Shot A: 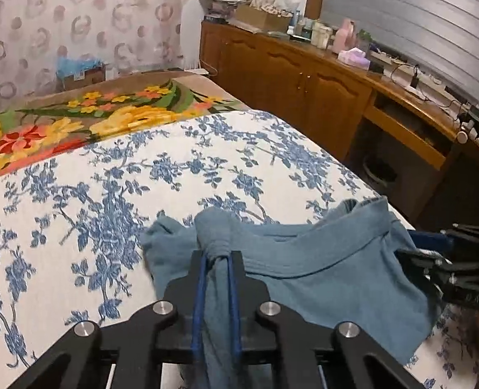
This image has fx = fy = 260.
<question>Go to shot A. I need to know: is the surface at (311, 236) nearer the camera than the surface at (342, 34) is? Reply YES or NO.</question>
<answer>YES</answer>
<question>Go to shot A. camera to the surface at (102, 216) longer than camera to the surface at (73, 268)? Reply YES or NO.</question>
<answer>YES</answer>
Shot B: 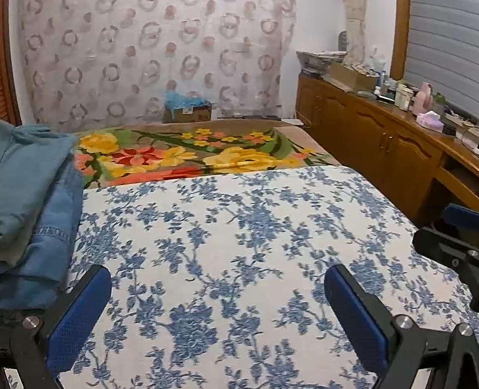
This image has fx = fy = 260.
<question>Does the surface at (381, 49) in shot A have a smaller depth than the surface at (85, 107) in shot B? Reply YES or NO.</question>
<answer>YES</answer>
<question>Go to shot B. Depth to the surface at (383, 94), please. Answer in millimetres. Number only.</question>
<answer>1528</answer>
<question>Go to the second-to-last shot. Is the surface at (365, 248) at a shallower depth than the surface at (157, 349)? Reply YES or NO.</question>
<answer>NO</answer>
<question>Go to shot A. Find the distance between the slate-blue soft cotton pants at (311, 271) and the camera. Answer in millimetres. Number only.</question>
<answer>165</answer>
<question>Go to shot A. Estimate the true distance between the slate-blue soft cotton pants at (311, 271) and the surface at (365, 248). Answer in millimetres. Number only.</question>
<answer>55</answer>
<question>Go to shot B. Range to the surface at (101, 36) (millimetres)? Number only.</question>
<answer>1410</answer>
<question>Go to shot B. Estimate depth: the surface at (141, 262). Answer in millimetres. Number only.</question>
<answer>272</answer>
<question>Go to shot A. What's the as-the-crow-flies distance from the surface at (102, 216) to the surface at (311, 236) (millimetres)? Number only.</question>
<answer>168</answer>
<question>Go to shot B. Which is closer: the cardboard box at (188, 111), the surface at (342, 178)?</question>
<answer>surface at (342, 178)</answer>
